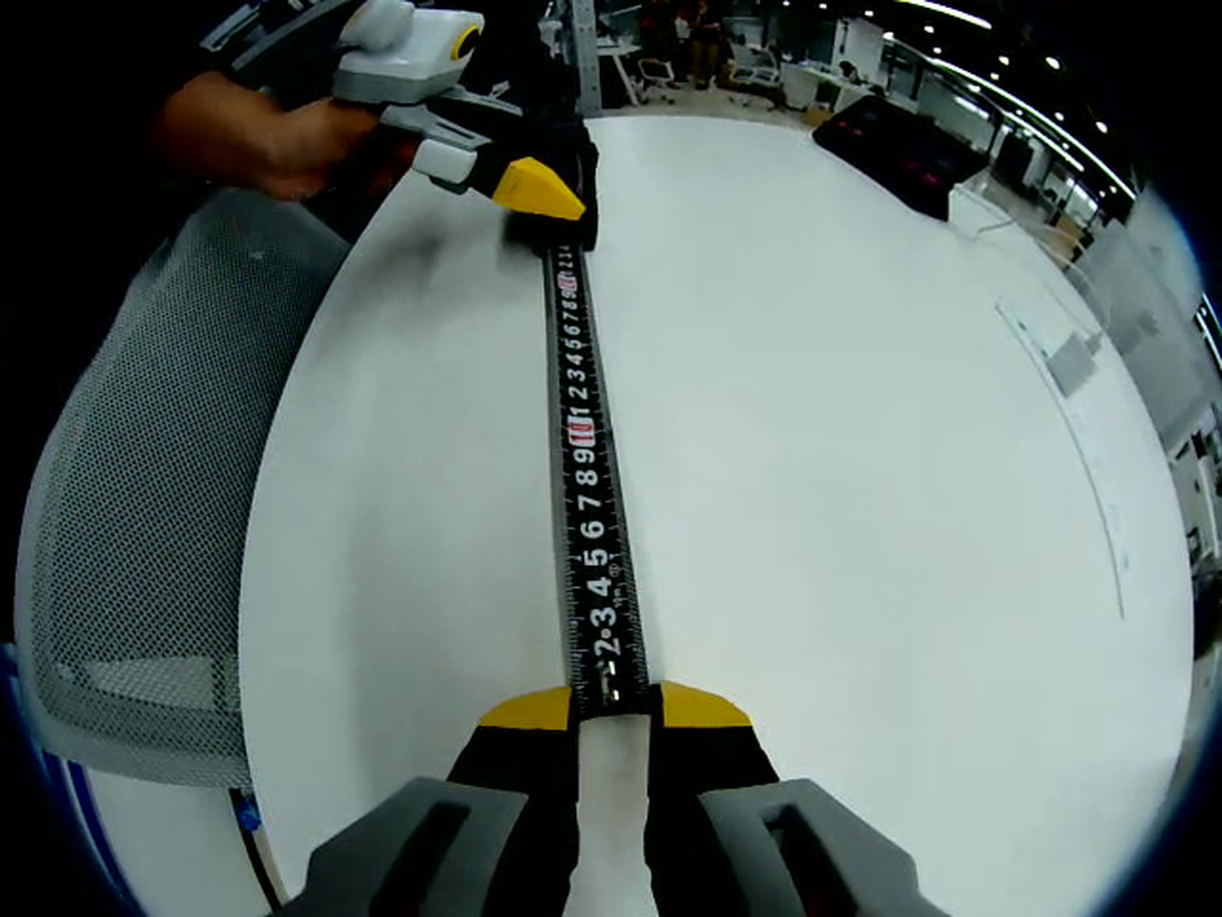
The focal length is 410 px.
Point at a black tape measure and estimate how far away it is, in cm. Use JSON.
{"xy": [608, 677], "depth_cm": 10.7}
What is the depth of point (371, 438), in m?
0.171
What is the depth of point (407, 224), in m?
0.263
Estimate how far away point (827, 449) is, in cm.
16.0
